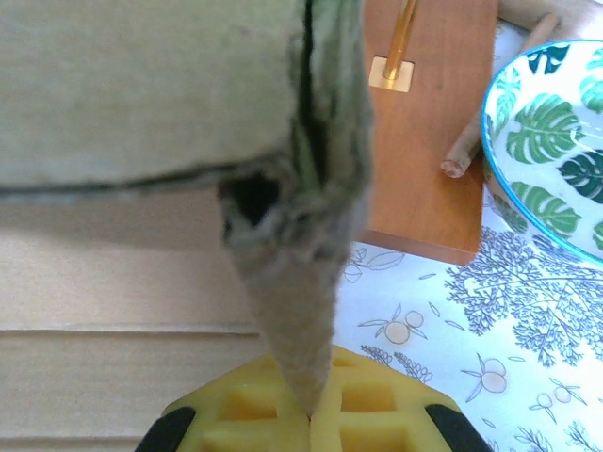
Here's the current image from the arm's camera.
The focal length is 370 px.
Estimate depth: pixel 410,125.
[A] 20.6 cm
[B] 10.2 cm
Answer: A
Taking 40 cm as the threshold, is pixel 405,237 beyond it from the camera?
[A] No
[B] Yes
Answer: A
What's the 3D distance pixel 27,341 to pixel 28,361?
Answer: 0.9 cm
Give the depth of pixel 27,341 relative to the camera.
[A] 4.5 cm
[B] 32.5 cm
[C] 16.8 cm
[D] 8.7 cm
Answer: C
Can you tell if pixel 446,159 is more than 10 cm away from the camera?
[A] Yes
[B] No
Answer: A
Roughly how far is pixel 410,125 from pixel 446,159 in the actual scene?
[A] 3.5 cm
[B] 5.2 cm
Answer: A
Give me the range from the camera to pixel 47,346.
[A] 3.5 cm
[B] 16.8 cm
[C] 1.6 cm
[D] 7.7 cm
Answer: B
